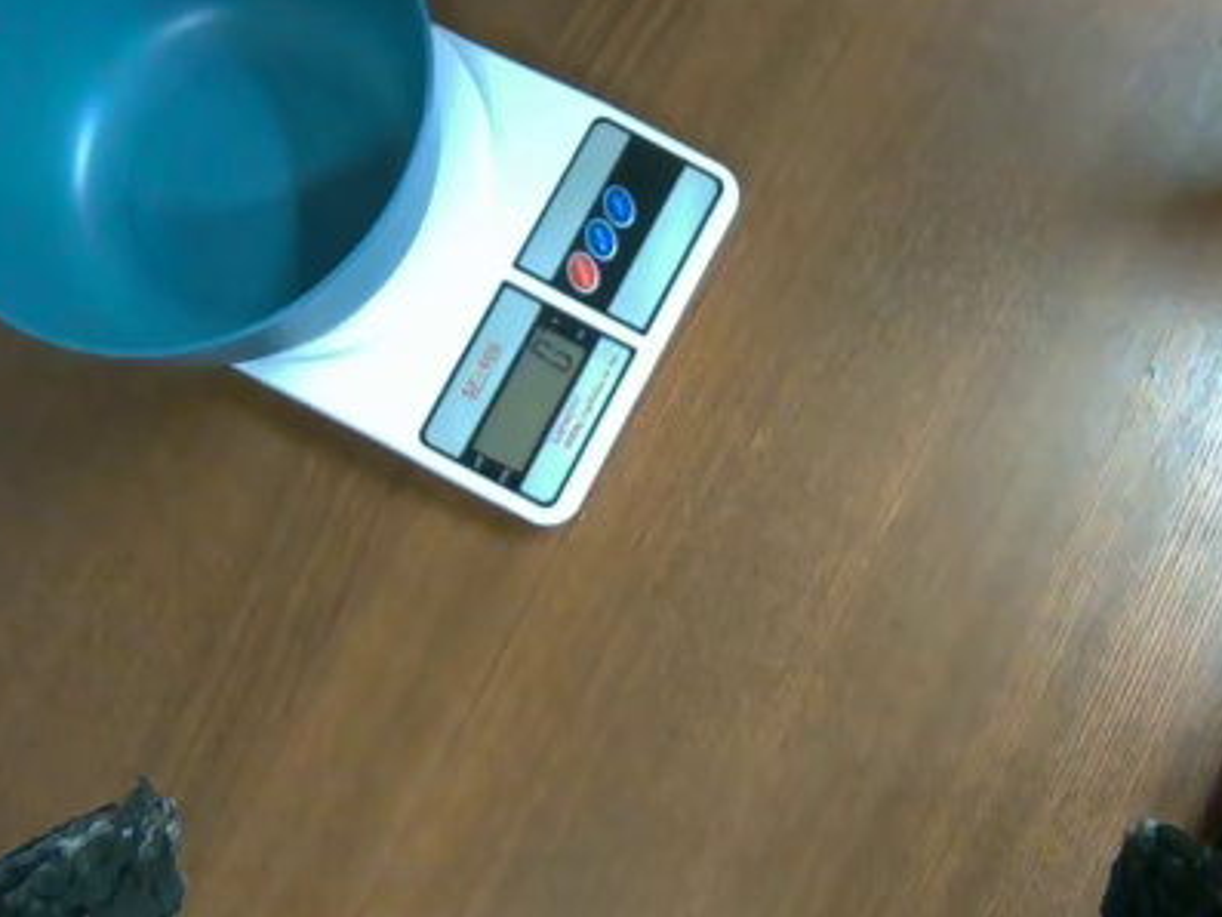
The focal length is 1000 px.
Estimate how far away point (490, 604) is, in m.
0.38
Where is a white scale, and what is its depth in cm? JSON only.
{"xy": [487, 364], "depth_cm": 36.6}
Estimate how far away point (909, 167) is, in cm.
39.3
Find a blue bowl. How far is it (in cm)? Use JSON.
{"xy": [158, 118], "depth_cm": 36.3}
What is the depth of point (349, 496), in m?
0.38
